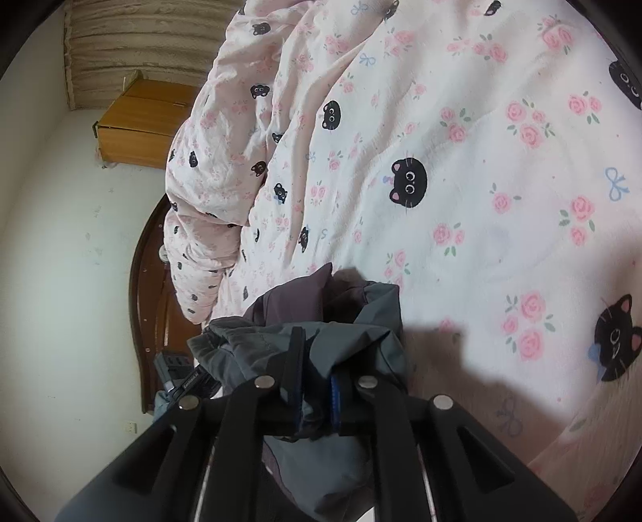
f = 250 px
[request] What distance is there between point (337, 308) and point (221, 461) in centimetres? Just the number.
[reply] 14.4
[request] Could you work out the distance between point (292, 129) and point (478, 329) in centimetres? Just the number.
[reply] 28.9
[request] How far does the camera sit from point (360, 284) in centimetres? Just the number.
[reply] 18.4
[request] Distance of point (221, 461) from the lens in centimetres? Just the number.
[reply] 4.5
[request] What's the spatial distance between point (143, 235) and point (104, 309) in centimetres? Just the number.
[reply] 60.9
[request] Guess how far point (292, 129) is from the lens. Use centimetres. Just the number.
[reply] 27.2
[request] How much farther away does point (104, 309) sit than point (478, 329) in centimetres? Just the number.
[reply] 112.9
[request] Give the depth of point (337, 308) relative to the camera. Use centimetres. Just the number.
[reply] 18.1
